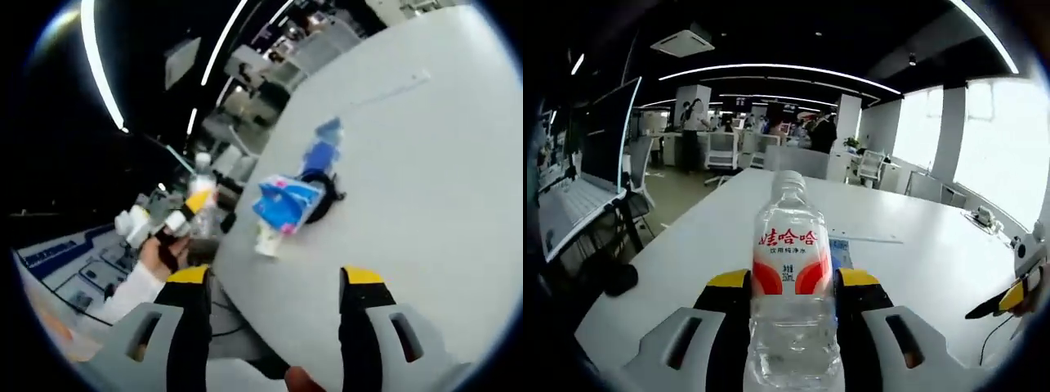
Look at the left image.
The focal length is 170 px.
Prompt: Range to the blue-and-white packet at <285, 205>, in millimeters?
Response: 327 mm.

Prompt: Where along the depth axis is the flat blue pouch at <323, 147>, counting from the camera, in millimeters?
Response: 394 mm.

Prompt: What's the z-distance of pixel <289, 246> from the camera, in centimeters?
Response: 34.2 cm.

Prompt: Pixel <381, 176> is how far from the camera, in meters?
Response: 0.239 m.

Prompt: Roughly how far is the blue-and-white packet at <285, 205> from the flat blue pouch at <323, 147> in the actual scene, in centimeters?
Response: 17.7 cm.

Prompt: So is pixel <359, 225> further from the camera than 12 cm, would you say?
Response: Yes.

